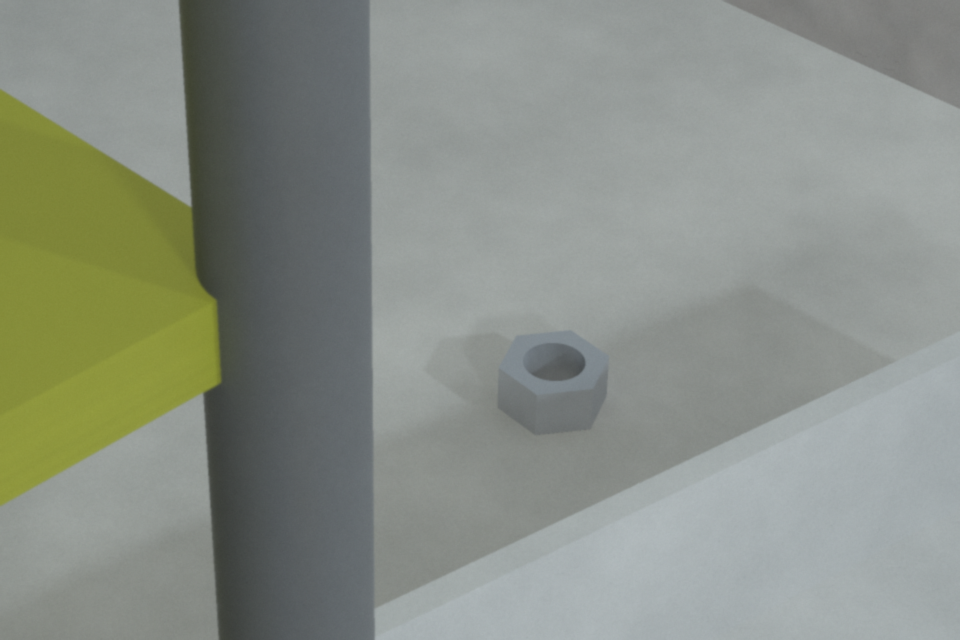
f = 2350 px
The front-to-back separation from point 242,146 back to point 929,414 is 11.1 inches.
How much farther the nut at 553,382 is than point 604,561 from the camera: 4.0 inches.
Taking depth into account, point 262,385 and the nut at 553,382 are 12.6 inches apart.
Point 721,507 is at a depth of 20.4 inches.
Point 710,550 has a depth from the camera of 20.7 inches.
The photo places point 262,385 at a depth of 11.4 inches.
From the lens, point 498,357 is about 25.0 inches away.
